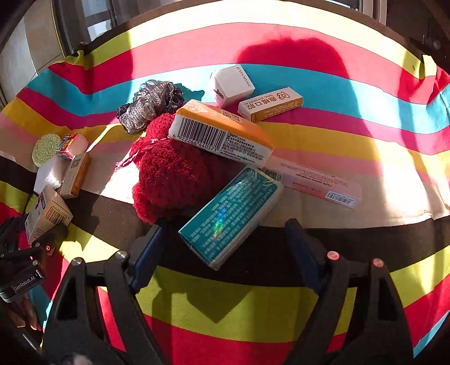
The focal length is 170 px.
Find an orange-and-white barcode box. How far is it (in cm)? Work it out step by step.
Pixel: (222, 130)
Edges: (175, 116), (272, 151)
Span in the image = sqrt((272 - 175)^2 + (151 - 116)^2) = 103 px
True span ≈ 7.2 cm
Distance from the camera = focal length * true span / span in the image = 170 * 7.2 / 103 = 11.9 cm
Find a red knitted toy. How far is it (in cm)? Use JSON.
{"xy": [171, 174], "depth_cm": 10.1}
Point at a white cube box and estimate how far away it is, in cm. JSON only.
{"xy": [231, 84], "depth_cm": 18.4}
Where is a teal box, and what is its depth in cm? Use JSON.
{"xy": [231, 216], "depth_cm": 9.8}
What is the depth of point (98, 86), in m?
0.269
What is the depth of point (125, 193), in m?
0.146
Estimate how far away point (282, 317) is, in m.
0.078
